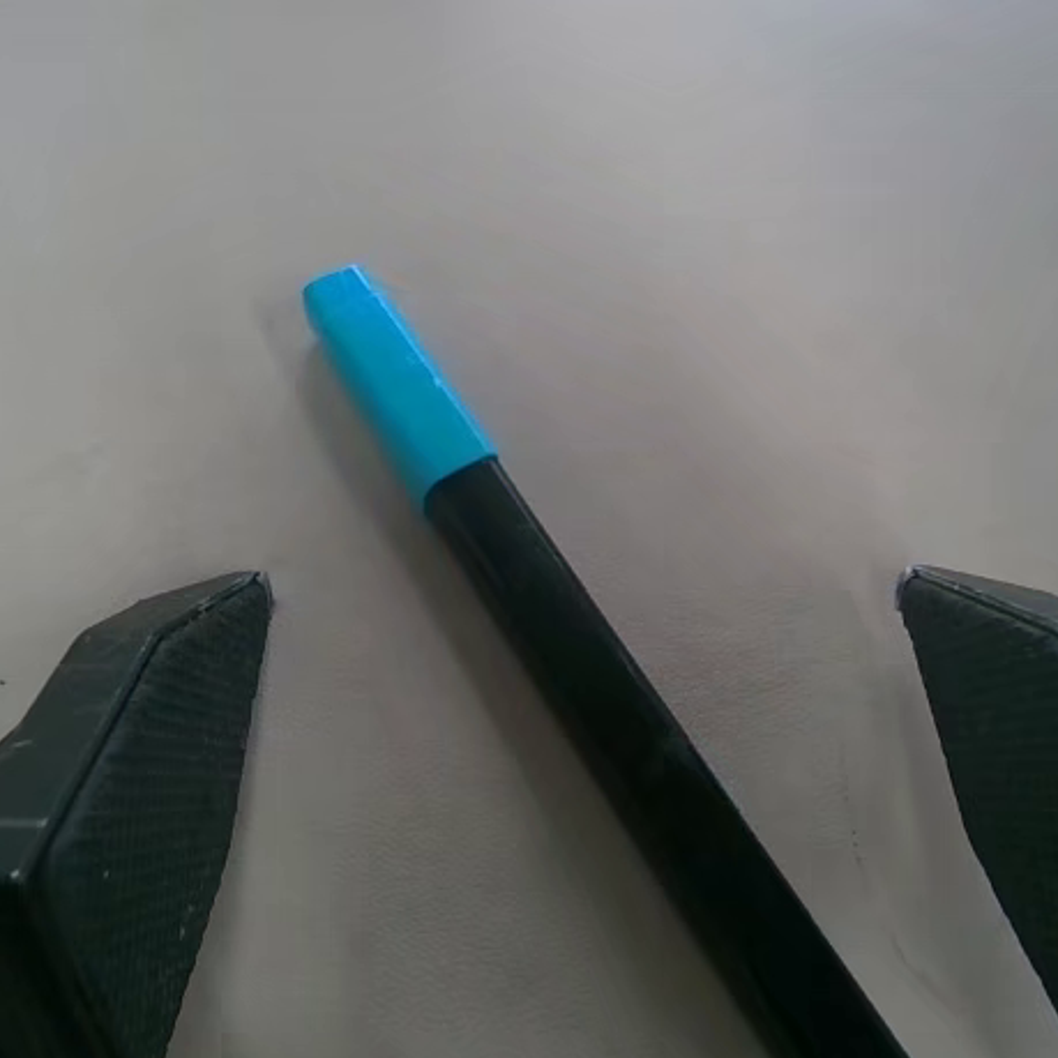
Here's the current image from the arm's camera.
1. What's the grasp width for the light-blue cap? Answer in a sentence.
The span of the light-blue cap from edge to edge is 1.0 cm.
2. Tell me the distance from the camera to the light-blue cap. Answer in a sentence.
The light-blue cap lies at roughly 10.8 cm from the camera.
